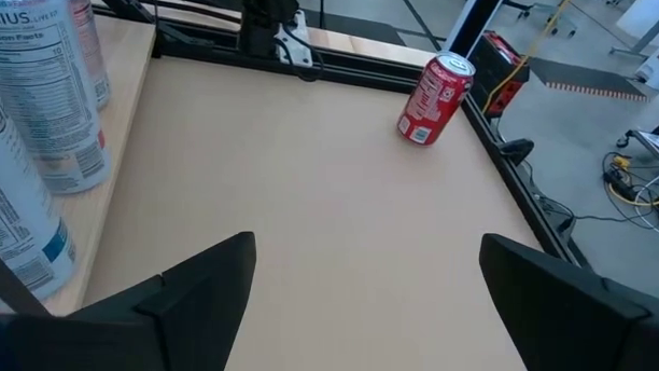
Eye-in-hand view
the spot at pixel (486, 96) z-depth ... 2122 millimetres
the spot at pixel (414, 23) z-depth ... 3244 millimetres
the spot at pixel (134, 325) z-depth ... 55 millimetres
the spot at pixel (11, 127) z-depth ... 157 millimetres
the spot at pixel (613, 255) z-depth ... 1835 millimetres
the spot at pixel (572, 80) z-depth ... 3378 millimetres
